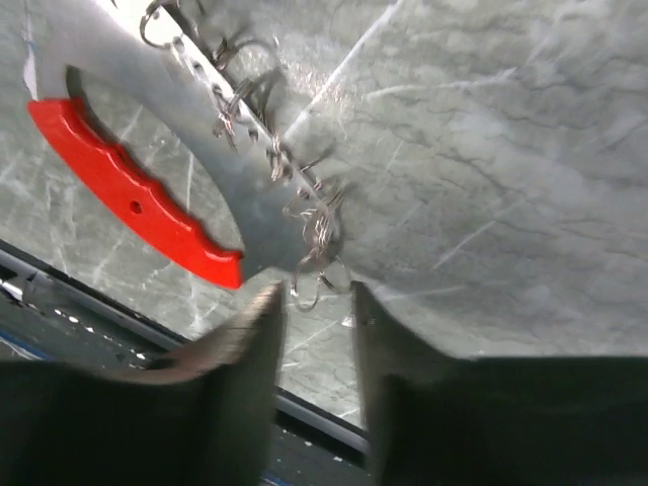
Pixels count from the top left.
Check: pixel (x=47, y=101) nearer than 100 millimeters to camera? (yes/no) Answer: no
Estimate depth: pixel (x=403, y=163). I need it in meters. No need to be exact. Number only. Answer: 0.14
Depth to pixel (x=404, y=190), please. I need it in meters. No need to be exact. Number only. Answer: 0.15
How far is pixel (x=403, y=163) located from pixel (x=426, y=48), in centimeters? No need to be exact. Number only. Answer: 4
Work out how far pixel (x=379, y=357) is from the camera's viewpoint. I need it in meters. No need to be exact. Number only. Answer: 0.08
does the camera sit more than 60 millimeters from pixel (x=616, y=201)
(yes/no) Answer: yes
